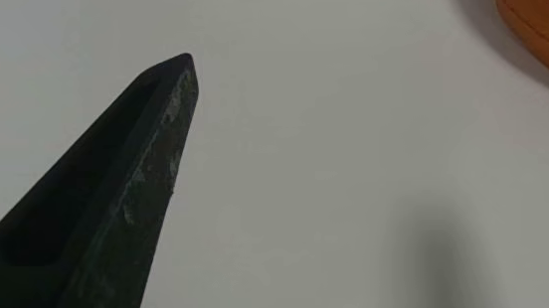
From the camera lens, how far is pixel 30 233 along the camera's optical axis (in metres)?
0.087

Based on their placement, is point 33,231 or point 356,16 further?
point 356,16

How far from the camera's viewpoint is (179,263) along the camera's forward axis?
0.273 metres

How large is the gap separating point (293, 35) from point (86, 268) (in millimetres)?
263

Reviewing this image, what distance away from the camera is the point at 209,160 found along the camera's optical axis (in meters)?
0.299

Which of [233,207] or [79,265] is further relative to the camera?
[233,207]

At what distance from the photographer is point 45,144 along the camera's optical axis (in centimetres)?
31.7

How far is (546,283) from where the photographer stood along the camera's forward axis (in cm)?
24.1

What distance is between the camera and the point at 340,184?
0.281 m

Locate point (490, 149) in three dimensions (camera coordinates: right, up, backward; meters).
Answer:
(0.097, 0.002, -0.278)

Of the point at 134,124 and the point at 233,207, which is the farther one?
the point at 233,207

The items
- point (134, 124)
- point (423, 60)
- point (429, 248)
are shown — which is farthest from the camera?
point (423, 60)

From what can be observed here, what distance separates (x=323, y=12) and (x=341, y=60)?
0.035m

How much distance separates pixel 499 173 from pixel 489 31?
8.5 cm

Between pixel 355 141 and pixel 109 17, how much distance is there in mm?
158

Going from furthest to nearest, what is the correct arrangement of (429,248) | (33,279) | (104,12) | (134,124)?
(104,12), (429,248), (134,124), (33,279)

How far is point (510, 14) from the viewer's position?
0.299m

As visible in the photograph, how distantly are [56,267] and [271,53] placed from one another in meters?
0.258

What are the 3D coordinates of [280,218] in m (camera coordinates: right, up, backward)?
(0.004, -0.026, -0.277)

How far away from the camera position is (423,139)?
0.286 meters

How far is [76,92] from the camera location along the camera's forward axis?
331 millimetres

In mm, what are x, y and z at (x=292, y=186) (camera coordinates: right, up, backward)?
(9, -14, -284)

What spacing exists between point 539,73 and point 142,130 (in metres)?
0.246
